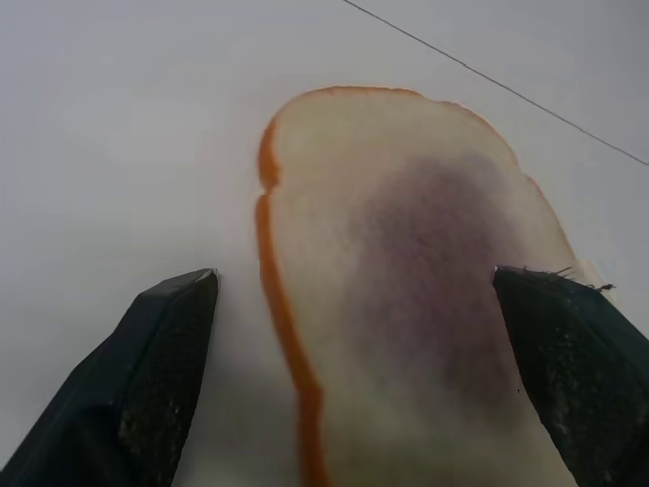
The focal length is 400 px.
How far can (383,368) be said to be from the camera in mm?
93

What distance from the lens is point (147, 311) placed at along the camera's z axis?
0.070m

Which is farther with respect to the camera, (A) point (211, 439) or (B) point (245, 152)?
(B) point (245, 152)

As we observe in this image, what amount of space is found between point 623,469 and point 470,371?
39 mm

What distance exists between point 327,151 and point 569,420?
90 millimetres

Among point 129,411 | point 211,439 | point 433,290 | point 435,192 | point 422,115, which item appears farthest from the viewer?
point 422,115

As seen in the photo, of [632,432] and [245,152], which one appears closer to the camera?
[632,432]

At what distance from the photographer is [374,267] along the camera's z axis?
0.101 metres

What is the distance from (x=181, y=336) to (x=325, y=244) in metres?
0.042

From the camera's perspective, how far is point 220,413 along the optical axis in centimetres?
8.6

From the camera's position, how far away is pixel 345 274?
98mm

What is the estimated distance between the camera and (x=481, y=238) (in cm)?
12.7

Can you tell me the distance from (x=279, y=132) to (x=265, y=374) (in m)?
0.072

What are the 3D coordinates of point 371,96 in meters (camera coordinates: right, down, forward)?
(0.017, -0.054, 0.145)

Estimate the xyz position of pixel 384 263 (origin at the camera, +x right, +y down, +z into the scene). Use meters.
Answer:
(0.016, 0.004, 0.103)

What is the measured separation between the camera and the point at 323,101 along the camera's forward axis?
5.28 inches

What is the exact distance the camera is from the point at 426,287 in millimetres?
105

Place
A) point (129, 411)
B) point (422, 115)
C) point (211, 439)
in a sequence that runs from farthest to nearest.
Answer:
point (422, 115), point (211, 439), point (129, 411)

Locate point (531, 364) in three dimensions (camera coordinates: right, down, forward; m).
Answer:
(0.043, 0.024, 0.083)

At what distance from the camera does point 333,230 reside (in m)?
0.108

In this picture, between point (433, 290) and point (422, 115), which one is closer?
point (433, 290)
